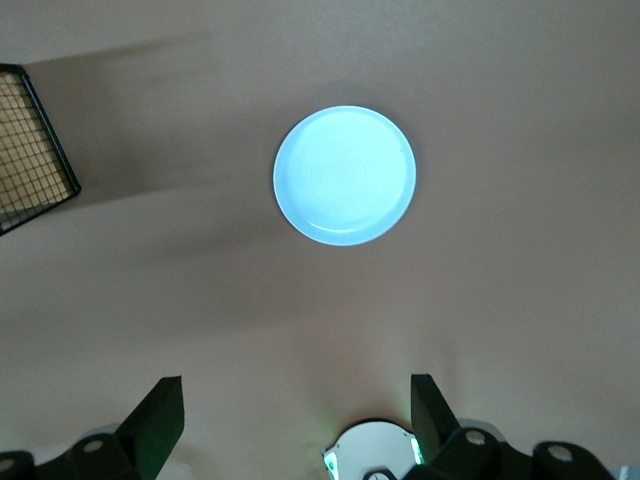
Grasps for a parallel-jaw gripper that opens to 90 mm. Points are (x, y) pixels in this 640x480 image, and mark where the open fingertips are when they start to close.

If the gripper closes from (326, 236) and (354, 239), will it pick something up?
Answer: No

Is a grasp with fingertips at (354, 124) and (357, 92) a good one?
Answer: Yes

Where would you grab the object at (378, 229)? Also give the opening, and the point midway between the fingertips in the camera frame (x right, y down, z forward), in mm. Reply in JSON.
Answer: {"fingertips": [[335, 226], [345, 249]], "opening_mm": 40, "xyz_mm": [26, -5, 553]}

